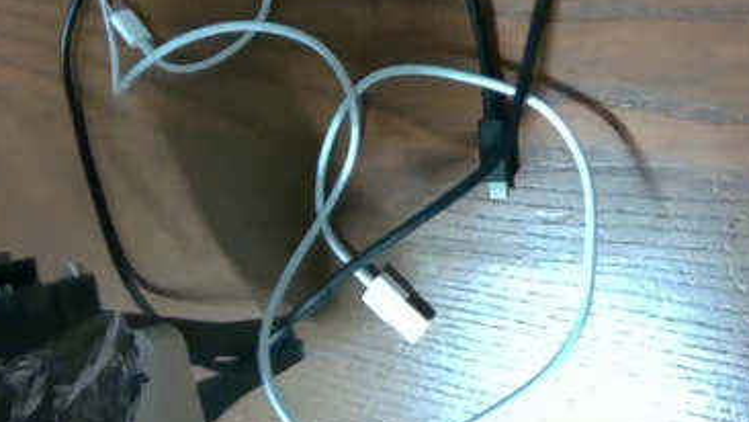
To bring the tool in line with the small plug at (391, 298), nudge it left.
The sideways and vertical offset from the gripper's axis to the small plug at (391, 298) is 20 millimetres left and 91 millimetres down.
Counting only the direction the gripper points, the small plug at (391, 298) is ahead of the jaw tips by 129 millimetres.
